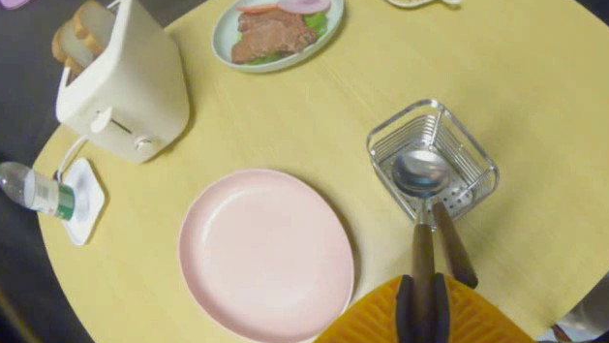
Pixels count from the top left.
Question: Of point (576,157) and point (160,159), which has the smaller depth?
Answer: point (576,157)

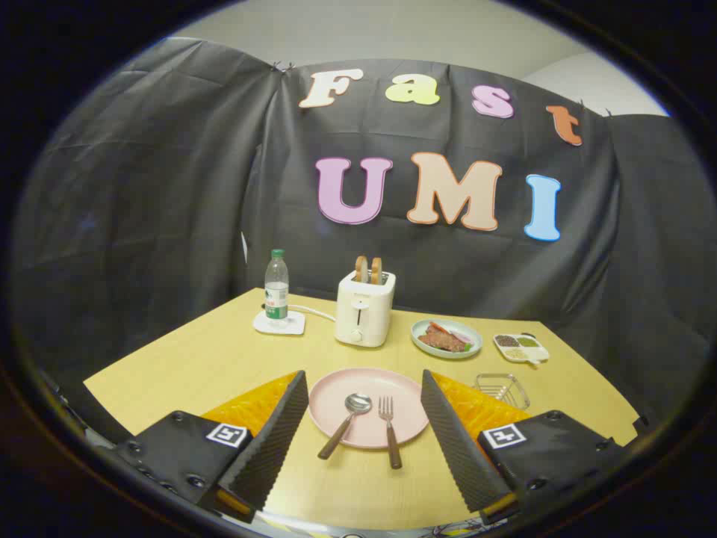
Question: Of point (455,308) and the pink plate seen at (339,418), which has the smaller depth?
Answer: pink plate seen at (339,418)

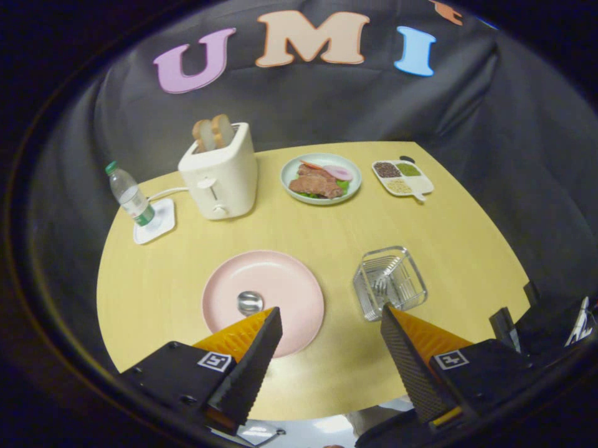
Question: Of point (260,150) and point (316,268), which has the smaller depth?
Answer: point (316,268)

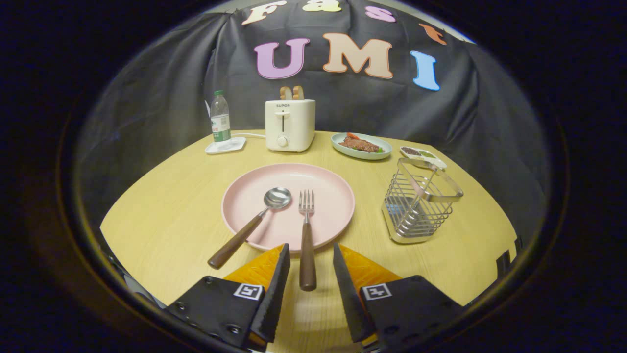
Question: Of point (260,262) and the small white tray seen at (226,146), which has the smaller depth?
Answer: point (260,262)

